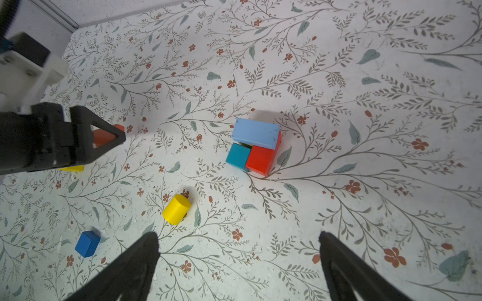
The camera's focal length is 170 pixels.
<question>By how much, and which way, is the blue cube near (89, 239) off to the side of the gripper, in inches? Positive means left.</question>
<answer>10.1</answer>
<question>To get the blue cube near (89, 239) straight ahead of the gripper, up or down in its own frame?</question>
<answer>down</answer>
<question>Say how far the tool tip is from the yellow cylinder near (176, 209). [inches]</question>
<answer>7.0</answer>
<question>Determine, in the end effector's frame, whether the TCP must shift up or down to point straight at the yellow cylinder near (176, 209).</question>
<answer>down</answer>
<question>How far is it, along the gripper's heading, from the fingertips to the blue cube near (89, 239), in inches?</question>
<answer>5.2</answer>
